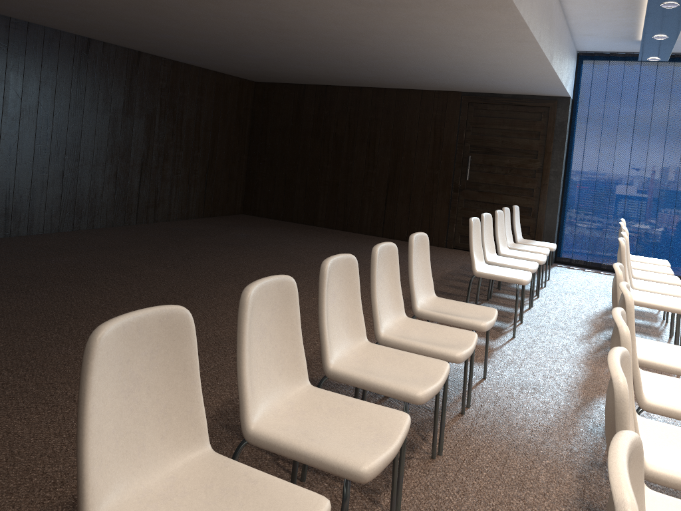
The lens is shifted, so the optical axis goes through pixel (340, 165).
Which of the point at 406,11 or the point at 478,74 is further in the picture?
the point at 478,74

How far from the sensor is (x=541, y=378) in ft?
12.6

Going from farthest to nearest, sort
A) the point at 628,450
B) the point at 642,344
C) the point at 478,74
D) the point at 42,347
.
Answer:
the point at 478,74
the point at 42,347
the point at 642,344
the point at 628,450

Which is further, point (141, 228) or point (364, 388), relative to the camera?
point (141, 228)

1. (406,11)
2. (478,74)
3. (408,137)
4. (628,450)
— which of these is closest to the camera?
(628,450)

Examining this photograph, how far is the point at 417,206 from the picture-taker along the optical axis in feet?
30.6

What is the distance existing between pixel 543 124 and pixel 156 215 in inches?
233

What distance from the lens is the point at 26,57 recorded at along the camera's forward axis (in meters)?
6.63

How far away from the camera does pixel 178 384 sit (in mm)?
1648

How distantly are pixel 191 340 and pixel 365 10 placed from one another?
3347mm

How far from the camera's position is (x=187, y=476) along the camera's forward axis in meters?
1.57

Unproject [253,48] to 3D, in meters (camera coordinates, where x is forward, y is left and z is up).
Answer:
(6.93, 1.03, 1.38)

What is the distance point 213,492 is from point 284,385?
0.62 meters

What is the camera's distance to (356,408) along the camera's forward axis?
2.06 m

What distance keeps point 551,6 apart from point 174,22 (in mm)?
3661

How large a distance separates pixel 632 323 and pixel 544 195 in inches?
249

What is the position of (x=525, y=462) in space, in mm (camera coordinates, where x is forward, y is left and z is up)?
(2735, -869, -1395)

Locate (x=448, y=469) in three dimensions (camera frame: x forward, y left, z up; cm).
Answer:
(261, -48, -136)

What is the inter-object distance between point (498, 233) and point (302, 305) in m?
2.26

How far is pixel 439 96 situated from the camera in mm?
9225

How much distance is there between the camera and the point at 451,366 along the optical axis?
3919 millimetres

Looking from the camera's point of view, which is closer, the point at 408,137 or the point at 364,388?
the point at 364,388

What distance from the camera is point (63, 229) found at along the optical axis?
24.0 ft
